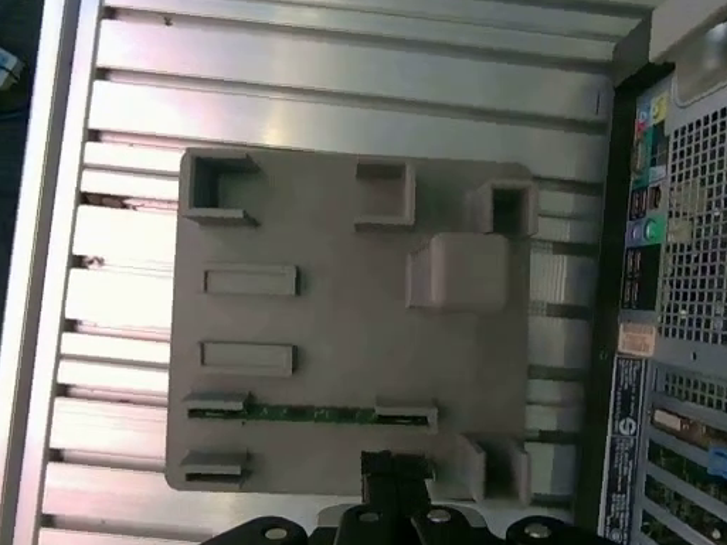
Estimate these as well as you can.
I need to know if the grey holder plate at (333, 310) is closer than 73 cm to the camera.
Yep
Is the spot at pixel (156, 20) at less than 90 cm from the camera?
Yep
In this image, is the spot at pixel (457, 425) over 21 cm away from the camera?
Yep
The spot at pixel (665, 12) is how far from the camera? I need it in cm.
28.8 cm
